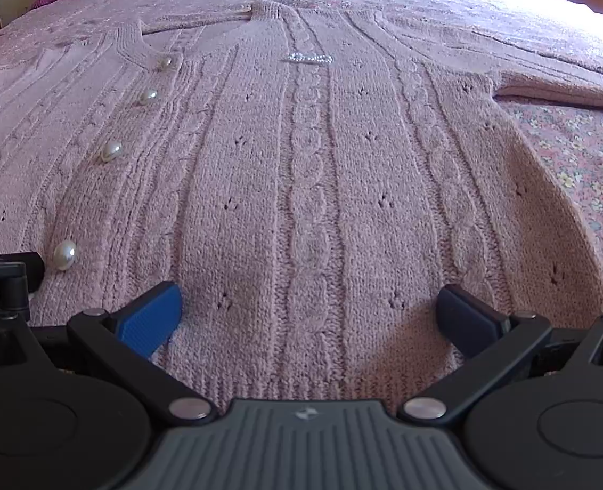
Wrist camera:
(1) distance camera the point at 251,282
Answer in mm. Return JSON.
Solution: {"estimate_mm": 149}
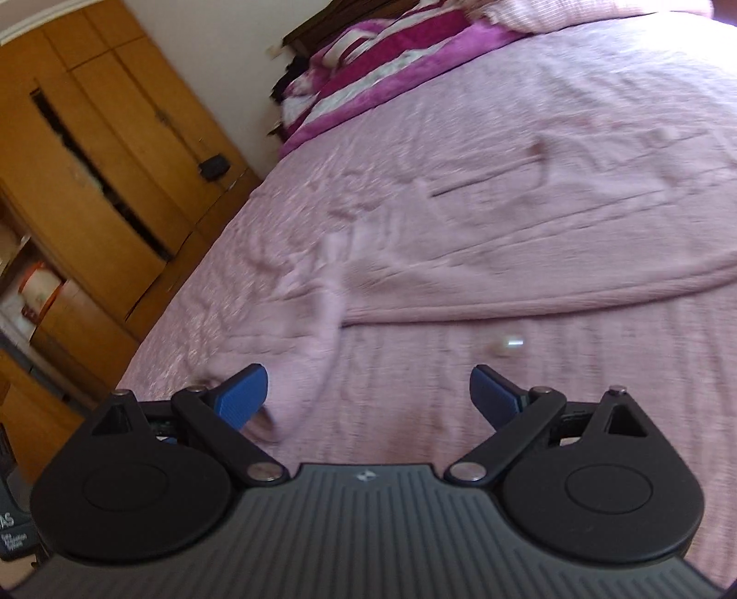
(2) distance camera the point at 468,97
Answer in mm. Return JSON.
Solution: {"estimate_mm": 590}
